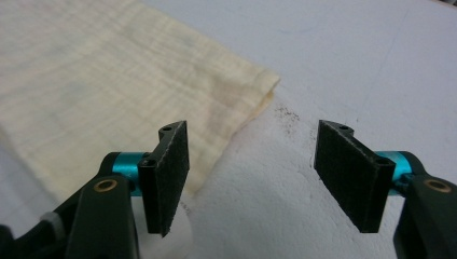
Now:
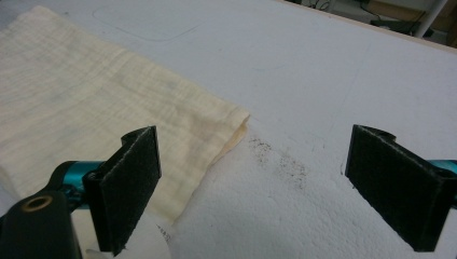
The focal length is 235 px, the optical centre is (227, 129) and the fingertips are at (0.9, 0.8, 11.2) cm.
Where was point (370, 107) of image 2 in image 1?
[408, 80]
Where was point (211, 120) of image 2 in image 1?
[235, 83]
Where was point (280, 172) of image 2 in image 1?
[310, 145]
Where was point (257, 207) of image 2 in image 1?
[285, 183]
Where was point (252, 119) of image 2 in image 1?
[279, 85]
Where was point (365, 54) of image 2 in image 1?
[403, 21]
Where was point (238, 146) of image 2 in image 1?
[263, 114]
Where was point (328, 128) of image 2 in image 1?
[362, 101]
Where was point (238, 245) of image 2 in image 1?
[265, 223]
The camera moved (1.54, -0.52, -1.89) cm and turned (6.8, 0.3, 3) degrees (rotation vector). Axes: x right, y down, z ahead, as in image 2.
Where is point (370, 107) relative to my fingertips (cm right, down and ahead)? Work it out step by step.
In image 1: (408, 80)
Lens distortion: small
Corrected for the turn = (408, 80) rotated by (-6.8, -0.3, -3) degrees = (401, 100)
Parallax in x = 401 - 370 = 31 px
Pixels from centre = 401 - 227 = 174 px
Depth = (focal length · move right - pixels from centre · move ahead) / parallax = (235 · 1.54 - 174 · (-1.89)) / 31 = (361.9 - (-328.86)) / 31 = 690.76 / 31 = 22.3 cm
Right of the camera ≈ 13.7 cm
Down from the camera ≈ -2.2 cm
Offset = (right, down, depth) - fingertips = (13.7, -2.2, 22.3) - (0.9, 0.8, 11.2) = (12.8, -3.0, 11.1) cm
Would closing now pinch that exact spot? no
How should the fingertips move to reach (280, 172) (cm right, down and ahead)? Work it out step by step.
In image 1: (310, 145)
Lens distortion: small
Corrected for the turn = (310, 145) rotated by (-6.8, -0.3, -3) degrees = (311, 169)
Parallax in x = 311 - 280 = 31 px
Pixels from centre = 311 - 227 = 84 px
Depth = (focal length · move right - pixels from centre · move ahead) / parallax = (235 · 1.54 - 84 · (-1.89)) / 31 = (361.9 - (-158.76)) / 31 = 520.66 / 31 = 16.8 cm
Right of the camera = (x - centre x) · depth / focal length = (280 - 227) · 16.8 / 235 = 3.8 cm
Down from the camera = (y - centre y) · depth / focal length = (172 - 129) · 16.8 / 235 = 3.1 cm
Offset = (right, down, depth) - fingertips = (3.8, 3.1, 16.8) - (0.9, 0.8, 11.2) = (2.9, 2.3, 5.6) cm
Would closing now pinch that exact spot? no
